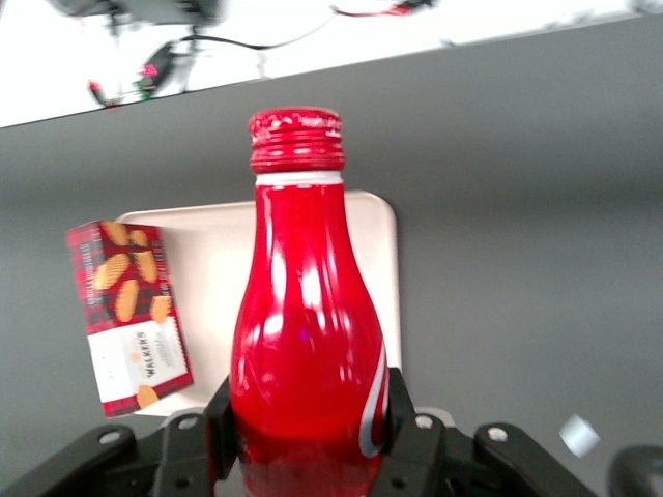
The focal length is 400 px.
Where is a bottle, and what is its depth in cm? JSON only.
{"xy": [309, 380], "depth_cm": 11.3}
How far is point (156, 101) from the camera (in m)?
0.54
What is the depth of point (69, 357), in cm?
56.0
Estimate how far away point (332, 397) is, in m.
0.11
